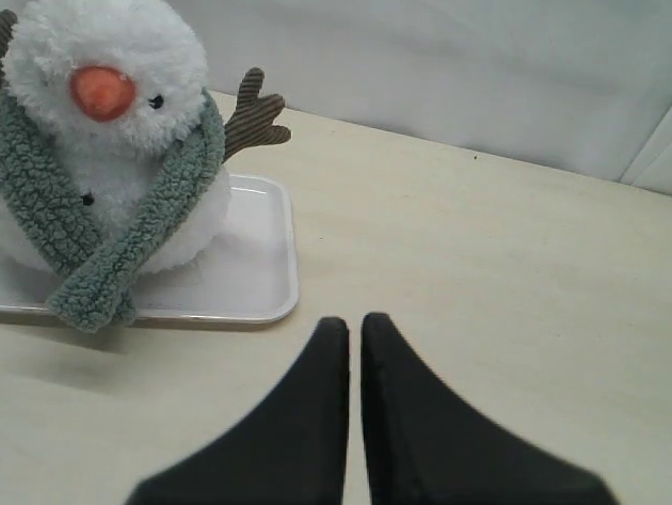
**Question:** Report the depth value at the scarf near (x=112, y=264).
[A] 13.3 centimetres [B] 28.7 centimetres
**Answer:** [B] 28.7 centimetres

**Question:** What's the depth to the snowman near (x=101, y=60)?
[A] 26.8 centimetres [B] 17.9 centimetres [C] 60.2 centimetres [D] 40.2 centimetres
**Answer:** [A] 26.8 centimetres

**Question:** Which one is more distant from the lens: the spot at (x=520, y=79) or the spot at (x=62, y=153)?
[A] the spot at (x=62, y=153) [B] the spot at (x=520, y=79)
**Answer:** [B] the spot at (x=520, y=79)

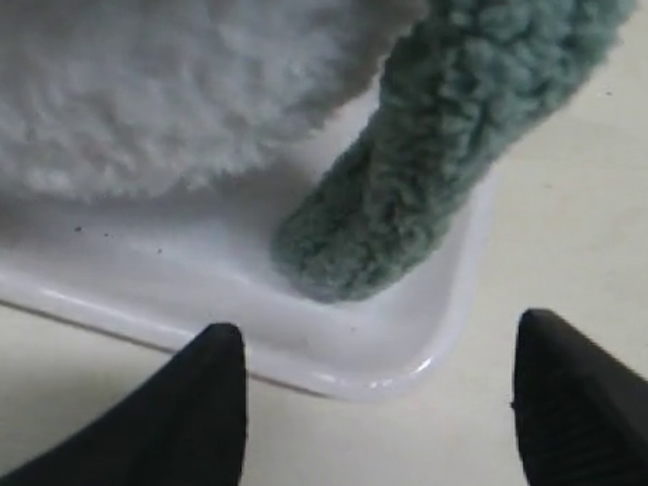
**Question:** Report the depth value at the spot at (x=434, y=380).
[A] 33.0 centimetres [B] 20.1 centimetres
**Answer:** [B] 20.1 centimetres

**Question:** What's the depth to the green scarf near (x=448, y=148)?
[A] 10.0 centimetres [B] 6.2 centimetres
**Answer:** [A] 10.0 centimetres

**Question:** Which one is more distant from the lens: the spot at (x=166, y=88) or the spot at (x=641, y=128)?
[A] the spot at (x=641, y=128) [B] the spot at (x=166, y=88)
**Answer:** [A] the spot at (x=641, y=128)

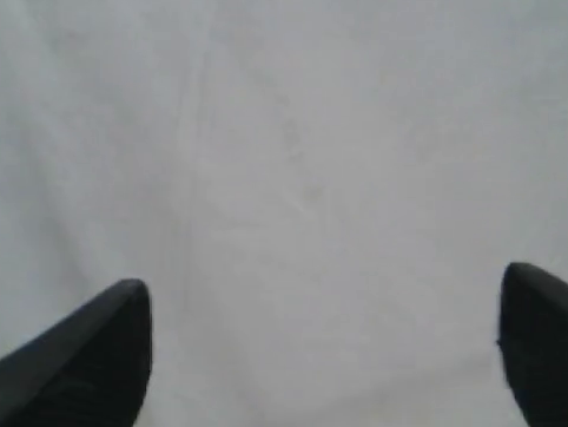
**Question:** Report the depth value at the white curtain near (x=303, y=94).
[A] 41.5 centimetres [B] 68.2 centimetres
**Answer:** [B] 68.2 centimetres

**Question:** What's the depth to the spot at (x=133, y=102)?
[A] 70.9 centimetres [B] 33.7 centimetres [C] 23.2 centimetres [D] 48.9 centimetres
**Answer:** [A] 70.9 centimetres

